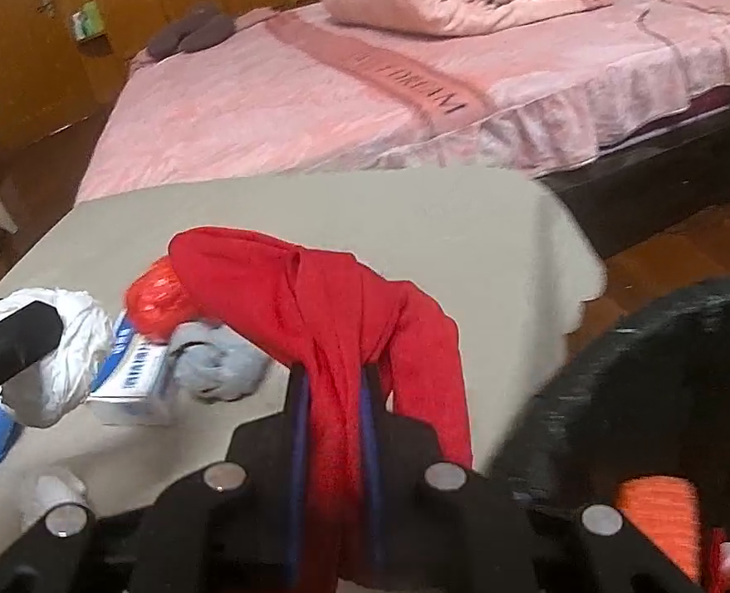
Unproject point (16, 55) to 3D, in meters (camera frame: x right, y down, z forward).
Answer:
(-2.524, -1.714, 2.745)

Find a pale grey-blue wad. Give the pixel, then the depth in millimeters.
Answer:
(218, 367), 285 millimeters

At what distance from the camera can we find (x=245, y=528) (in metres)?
0.07

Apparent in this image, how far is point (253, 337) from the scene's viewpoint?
0.14 m

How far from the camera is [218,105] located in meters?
0.98

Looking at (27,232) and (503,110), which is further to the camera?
(27,232)

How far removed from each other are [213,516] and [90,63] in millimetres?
3615

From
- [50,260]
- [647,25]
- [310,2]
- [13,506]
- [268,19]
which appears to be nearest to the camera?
[13,506]

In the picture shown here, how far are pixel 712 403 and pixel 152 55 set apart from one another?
2.02 m

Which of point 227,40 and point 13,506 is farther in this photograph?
point 227,40

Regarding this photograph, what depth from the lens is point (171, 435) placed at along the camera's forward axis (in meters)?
0.29

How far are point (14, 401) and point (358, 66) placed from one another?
0.98 metres

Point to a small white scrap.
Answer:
(56, 493)

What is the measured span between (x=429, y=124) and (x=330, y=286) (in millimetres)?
690

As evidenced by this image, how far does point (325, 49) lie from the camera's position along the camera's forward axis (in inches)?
45.44

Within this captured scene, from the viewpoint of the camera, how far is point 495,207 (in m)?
0.41

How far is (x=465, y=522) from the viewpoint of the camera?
0.07m

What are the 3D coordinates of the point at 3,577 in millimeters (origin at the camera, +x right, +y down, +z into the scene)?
(-51, 42, 51)

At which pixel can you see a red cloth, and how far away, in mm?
(331, 311), 132 mm

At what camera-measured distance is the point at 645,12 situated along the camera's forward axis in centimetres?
99.4
